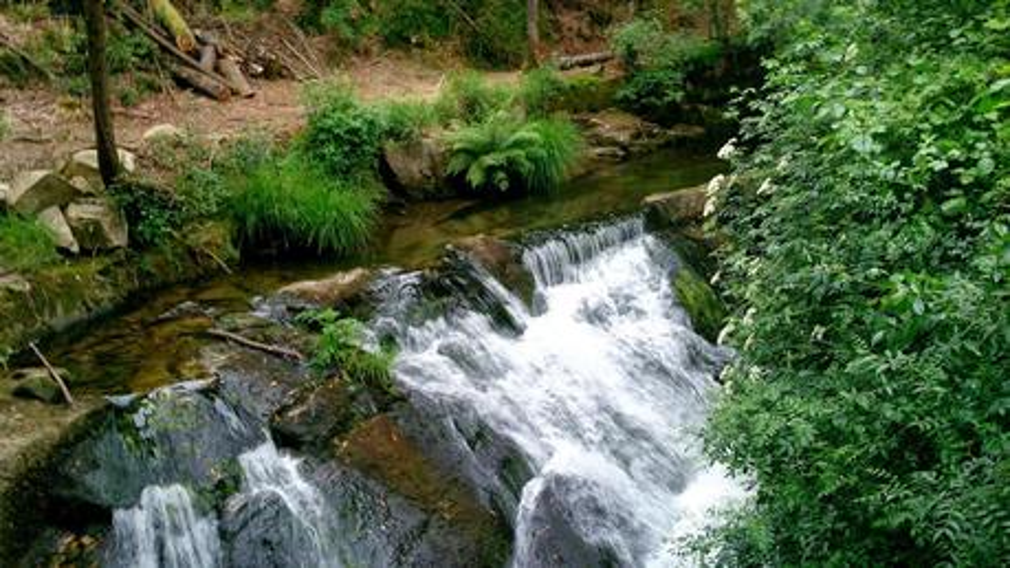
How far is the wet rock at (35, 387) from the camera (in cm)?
628.5
